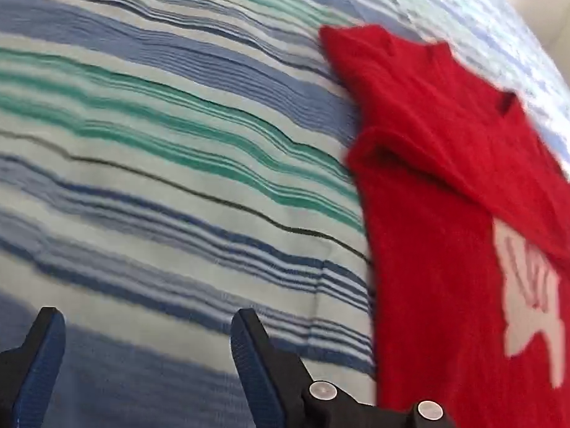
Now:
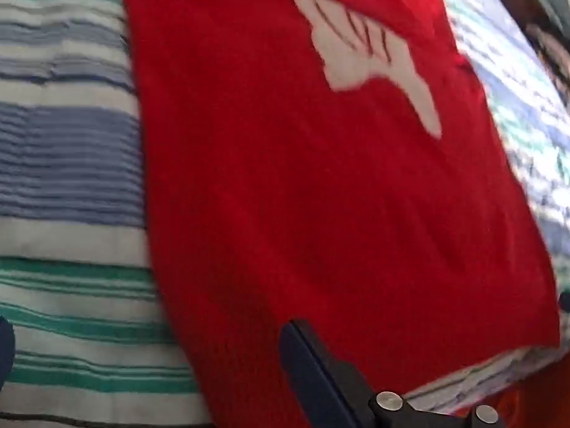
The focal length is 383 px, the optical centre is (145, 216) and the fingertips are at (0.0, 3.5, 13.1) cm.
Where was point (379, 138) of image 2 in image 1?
[525, 410]
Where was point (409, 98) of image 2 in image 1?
[550, 350]
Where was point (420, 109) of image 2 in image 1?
[554, 359]
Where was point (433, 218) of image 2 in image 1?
out of view
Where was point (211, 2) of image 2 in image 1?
[439, 247]
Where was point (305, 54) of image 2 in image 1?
[496, 319]
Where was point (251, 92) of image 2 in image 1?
[459, 377]
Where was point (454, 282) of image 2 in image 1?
out of view
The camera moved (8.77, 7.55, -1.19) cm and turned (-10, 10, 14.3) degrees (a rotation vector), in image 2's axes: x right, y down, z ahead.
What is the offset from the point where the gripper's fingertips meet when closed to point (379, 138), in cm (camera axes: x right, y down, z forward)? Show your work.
Match in image 1: (525, 410)
Lens distortion: too large to triangulate
Depth by eye ≈ 17.3 cm
Right of the camera ≈ 12.5 cm
Down from the camera ≈ -4.1 cm
Offset = (right, down, depth) - fingertips = (12.5, -4.1, 17.3) - (0.0, 3.5, 13.1) = (12.5, -7.6, 4.2) cm
If I closed now, would that point be between the fingertips? no
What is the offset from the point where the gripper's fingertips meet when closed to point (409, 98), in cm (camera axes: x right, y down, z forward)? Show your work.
Match in image 1: (550, 350)
Lens distortion: too large to triangulate
Depth by eye ≈ 20.2 cm
Right of the camera ≈ 17.6 cm
Down from the camera ≈ -7.8 cm
Offset = (right, down, depth) - fingertips = (17.6, -7.8, 20.2) - (0.0, 3.5, 13.1) = (17.6, -11.3, 7.1) cm
If I closed now, would that point be between the fingertips? no
